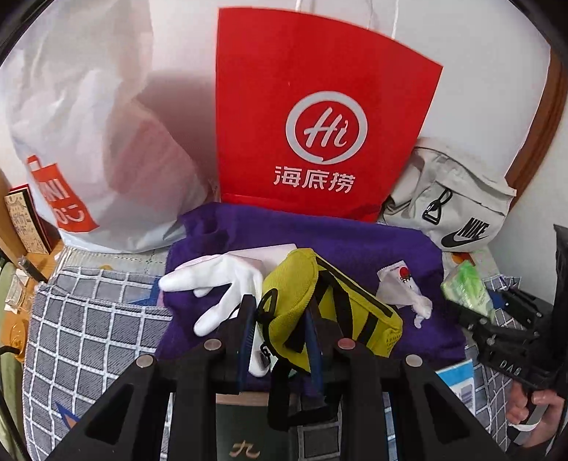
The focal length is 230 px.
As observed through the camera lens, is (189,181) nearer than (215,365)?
No

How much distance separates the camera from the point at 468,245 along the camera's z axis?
1.092 ft

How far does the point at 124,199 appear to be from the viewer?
0.166 m

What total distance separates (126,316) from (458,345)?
1.344 feet

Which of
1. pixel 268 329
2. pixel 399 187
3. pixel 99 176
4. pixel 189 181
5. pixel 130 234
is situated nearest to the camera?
pixel 268 329

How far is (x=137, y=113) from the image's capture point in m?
0.149

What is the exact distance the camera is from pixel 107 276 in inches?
8.64

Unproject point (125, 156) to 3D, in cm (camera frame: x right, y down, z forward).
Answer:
(-13.2, -6.5, 14.8)

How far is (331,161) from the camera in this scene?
0.242 metres

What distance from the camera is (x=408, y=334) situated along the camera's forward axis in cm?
23.7

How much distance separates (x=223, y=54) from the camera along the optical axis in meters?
0.150

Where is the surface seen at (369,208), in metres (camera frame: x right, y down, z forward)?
(0.121, -0.031, 0.301)

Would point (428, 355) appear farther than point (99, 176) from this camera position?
Yes

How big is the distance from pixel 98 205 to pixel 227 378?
0.191 meters

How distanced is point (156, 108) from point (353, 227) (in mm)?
339

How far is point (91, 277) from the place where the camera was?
0.211 meters

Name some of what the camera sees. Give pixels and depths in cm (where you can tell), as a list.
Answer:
- red paper bag [318, 118]: 20.3 cm
- purple towel [355, 247]: 31.1 cm
- white glove [222, 280]: 18.7 cm
- yellow mesh pouch [289, 280]
- grey checked bedspread [83, 338]

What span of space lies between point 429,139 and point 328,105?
0.181m
